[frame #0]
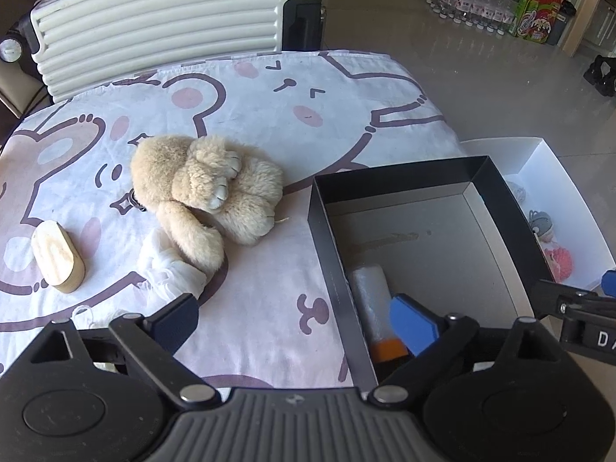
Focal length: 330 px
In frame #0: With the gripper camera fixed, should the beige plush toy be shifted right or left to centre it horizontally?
right
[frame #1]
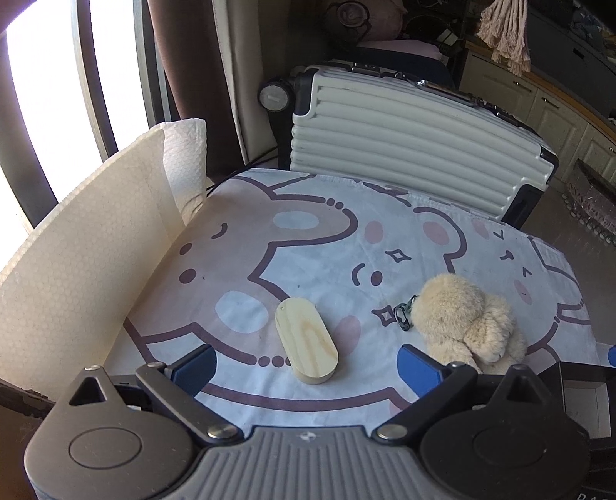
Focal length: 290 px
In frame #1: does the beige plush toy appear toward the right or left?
right
